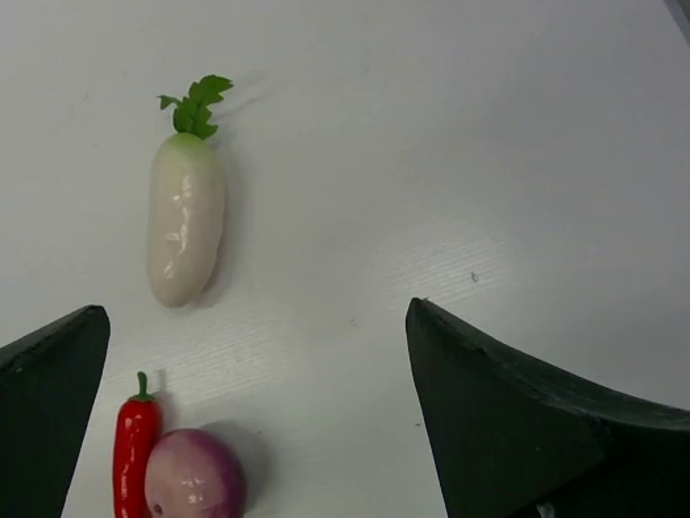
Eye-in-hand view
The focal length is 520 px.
Input: Relative to the hand, does the round purple-red onion at pixel column 196, row 488 fall on the left or right? Tell me briefly.
Output: Left.
Input: How far is the long red chili at pixel column 141, row 417 from the end of the gripper fingers? Give it in inches. Tell me briefly.
Output: Close to 10.4in.
Input: How far away does the round purple-red onion at pixel column 196, row 488 sit from the point where this was shot? Give it in inches. Answer in a sentence.
Output: I'd estimate 12.5in.
